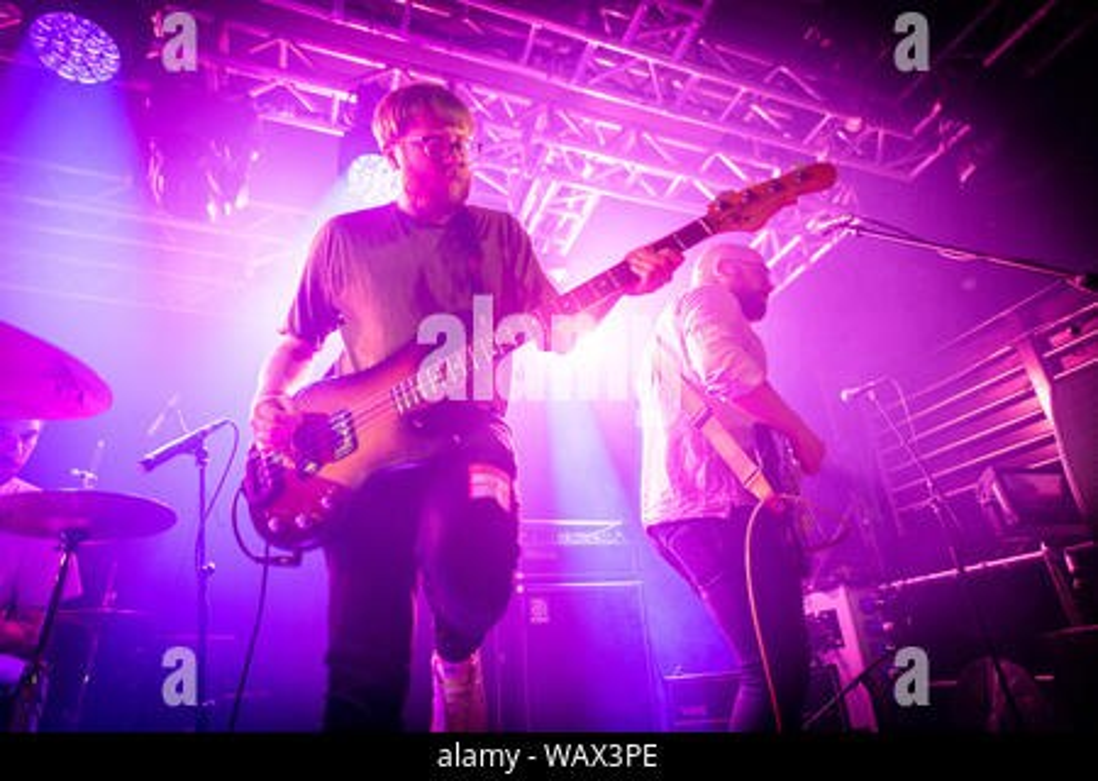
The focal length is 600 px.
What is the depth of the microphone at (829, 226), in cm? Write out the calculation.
Edges: (805, 226), (860, 224)
Physical size parallel to the image plane ≈ 31.3 cm
Size in the image = sqrt((860 - 805)^2 + (226 - 224)^2) = 55 px
Distance from the camera = focal length * physical size / size in the image = 600 * 31.3 / 55 = 341.5 cm
